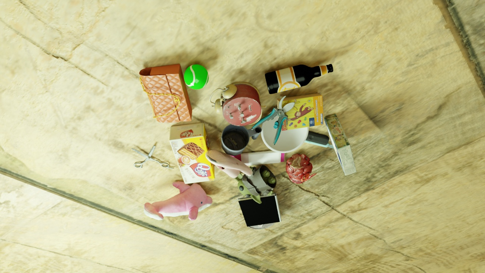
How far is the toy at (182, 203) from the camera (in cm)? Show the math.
Opposite edges: (144, 203), (211, 204)
Physical size across the view ≈ 24.7 cm
Size in the image = √((211 - 144)² + (204 - 203)²) = 67 px
Focal length ≈ 350 px
Depth = focal length · physical size / size in the image = 350 · 24.7 / 67 = 129.0 cm
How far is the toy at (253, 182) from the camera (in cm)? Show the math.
Opposite edges: (242, 194), (271, 171)
Physical size across the view ≈ 13.4 cm
Size in the image = √((271 - 242)² + (194 - 171)²) = 37 px
Depth = focal length · physical size / size in the image = 350 · 13.4 / 37 = 126.8 cm
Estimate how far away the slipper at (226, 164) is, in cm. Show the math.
Opposite edges: (207, 151), (250, 176)
Physical size across the view ≈ 16.2 cm
Size in the image = √((250 - 207)² + (176 - 151)²) = 50 px
Depth = focal length · physical size / size in the image = 350 · 16.2 / 50 = 113.4 cm
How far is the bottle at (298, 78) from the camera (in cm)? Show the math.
Opposite edges: (266, 84), (332, 67)
Physical size across the view ≈ 18.7 cm
Size in the image = √((332 - 266)² + (84 - 67)²) = 68 px
Depth = focal length · physical size / size in the image = 350 · 18.7 / 68 = 96.2 cm
